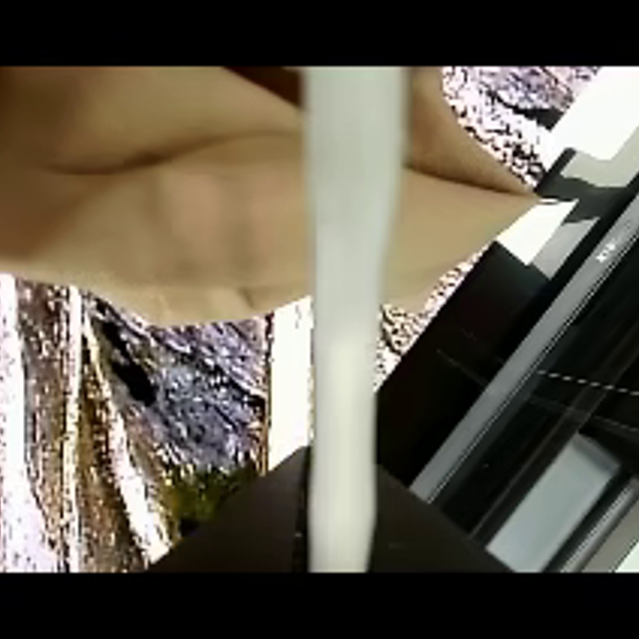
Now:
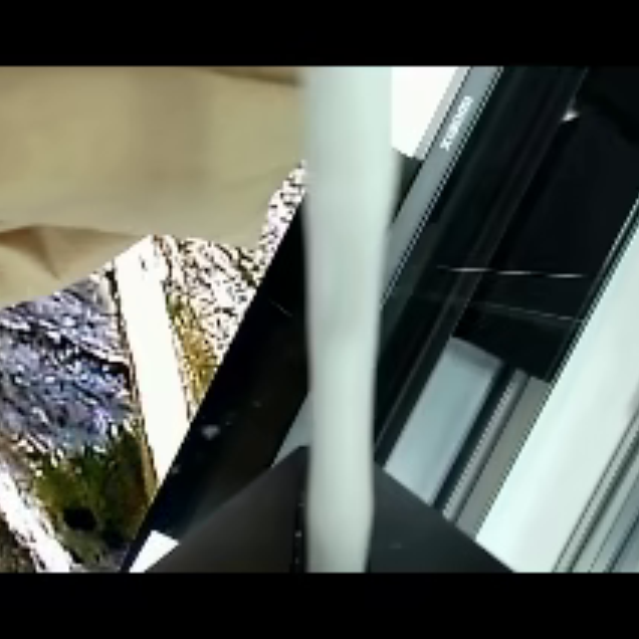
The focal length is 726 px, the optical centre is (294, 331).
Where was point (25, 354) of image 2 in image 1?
[182, 373]
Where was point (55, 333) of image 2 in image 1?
[211, 360]
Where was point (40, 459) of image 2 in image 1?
[172, 470]
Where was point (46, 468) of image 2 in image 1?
[175, 479]
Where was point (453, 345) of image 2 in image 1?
[576, 441]
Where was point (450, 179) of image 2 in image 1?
[601, 290]
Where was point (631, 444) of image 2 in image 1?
out of view
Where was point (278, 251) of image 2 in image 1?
[428, 325]
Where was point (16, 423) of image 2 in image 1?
[159, 433]
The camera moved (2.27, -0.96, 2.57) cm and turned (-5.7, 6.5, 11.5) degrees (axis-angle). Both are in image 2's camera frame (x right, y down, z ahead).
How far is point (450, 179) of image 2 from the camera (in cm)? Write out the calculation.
Same point in image 1: (601, 290)
Lens distortion: small
With the camera's turn undone = (601, 290) rotated by (5.7, -6.5, -11.5) degrees = (491, 169)
Parallax in x = 491 - 450 = 41 px
Pixels from centre = 491 - 294 = 197 px
Depth = (focal length · move right - pixels from centre · move ahead) / parallax = (726 · 2.27 - 197 · 2.57) / 41 = (1648.02 - 506.29) / 41 = 1141.73 / 41 = 27.8 cm
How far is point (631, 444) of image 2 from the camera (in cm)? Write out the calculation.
Same point in image 1: out of view, so can't triangulate
Depth by eye ≈ 31.8 cm
